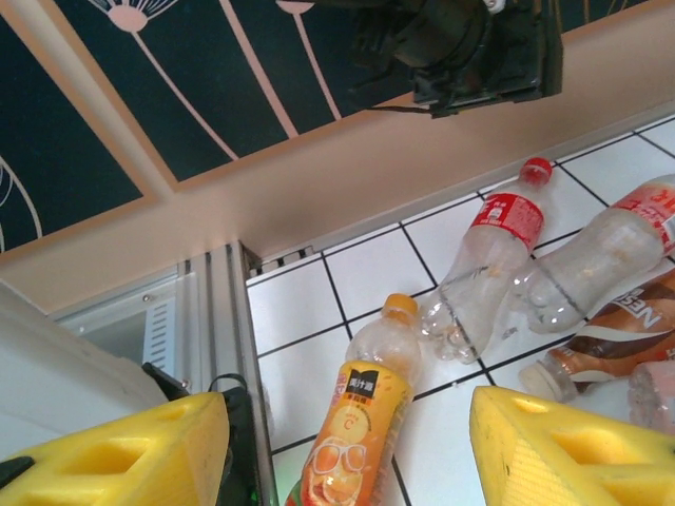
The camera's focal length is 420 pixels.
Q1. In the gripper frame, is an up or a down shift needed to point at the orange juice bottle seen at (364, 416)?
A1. Shift down.

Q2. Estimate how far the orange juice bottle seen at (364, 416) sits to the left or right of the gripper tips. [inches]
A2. It's 0.7 in to the right.

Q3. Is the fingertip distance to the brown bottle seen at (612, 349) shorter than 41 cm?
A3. yes

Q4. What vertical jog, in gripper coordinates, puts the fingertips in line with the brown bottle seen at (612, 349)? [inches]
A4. Shift 4.7 in down.

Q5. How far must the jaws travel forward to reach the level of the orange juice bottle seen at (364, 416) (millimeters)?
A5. The orange juice bottle seen at (364, 416): 148 mm.

